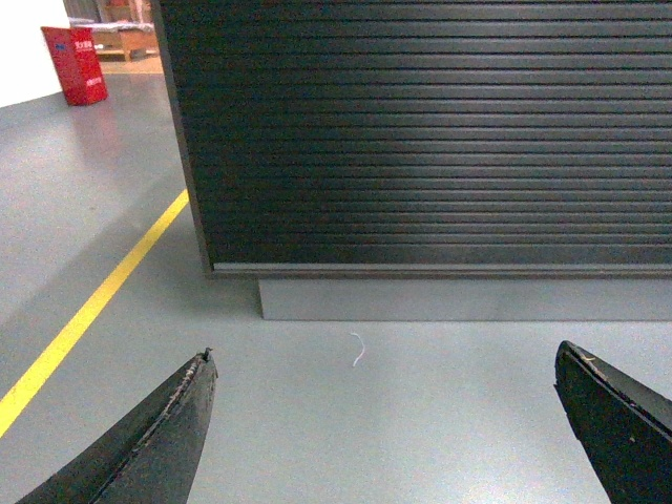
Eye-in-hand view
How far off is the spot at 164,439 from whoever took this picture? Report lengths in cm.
7.7
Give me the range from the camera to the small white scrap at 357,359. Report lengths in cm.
86.7
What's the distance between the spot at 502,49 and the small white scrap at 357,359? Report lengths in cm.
61.5
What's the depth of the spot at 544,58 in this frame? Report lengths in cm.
66.9
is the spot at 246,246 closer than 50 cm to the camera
No
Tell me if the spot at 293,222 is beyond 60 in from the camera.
No
